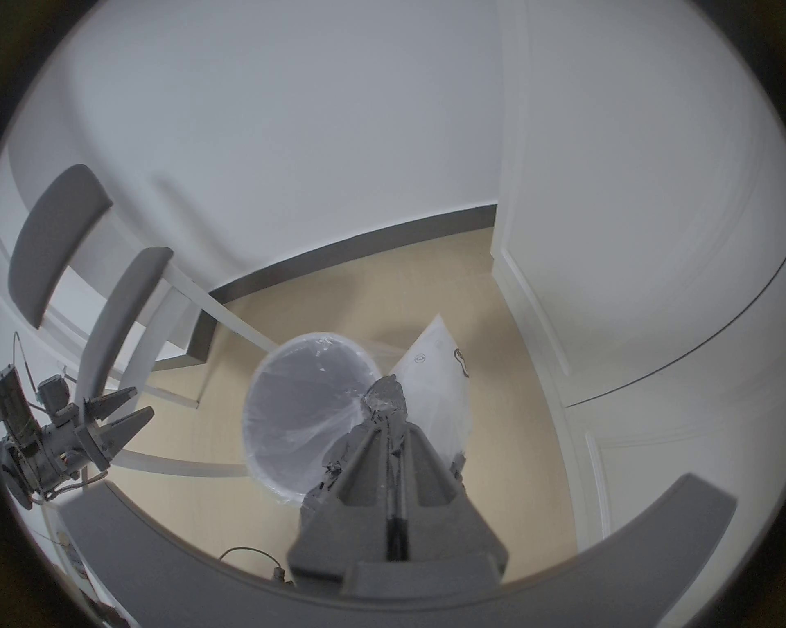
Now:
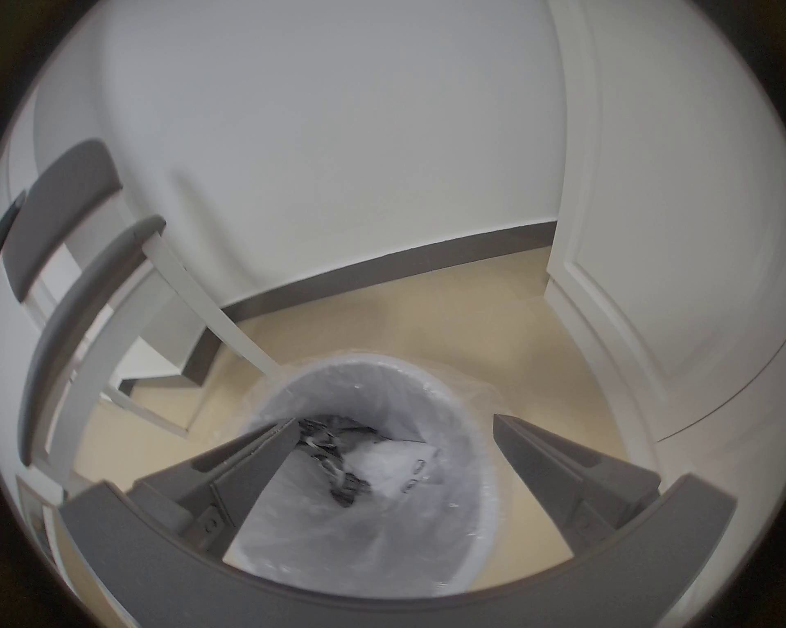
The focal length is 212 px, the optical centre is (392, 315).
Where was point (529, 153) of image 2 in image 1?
[484, 140]
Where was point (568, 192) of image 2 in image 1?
[503, 190]
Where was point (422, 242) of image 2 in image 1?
[384, 224]
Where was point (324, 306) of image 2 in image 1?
[303, 283]
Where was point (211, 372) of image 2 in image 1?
[212, 348]
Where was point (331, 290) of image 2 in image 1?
[308, 269]
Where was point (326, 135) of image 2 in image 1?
[289, 138]
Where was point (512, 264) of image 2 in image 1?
[468, 242]
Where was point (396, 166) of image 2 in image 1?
[355, 161]
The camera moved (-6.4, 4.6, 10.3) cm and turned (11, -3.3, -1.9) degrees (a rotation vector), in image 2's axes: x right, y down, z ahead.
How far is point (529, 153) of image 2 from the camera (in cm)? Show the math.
Match in image 1: (484, 140)
Lens distortion: too large to triangulate
Estimated depth ≈ 39.4 cm
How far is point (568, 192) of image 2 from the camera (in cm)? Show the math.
Match in image 1: (503, 190)
Lens distortion: too large to triangulate
Estimated depth ≈ 26.6 cm
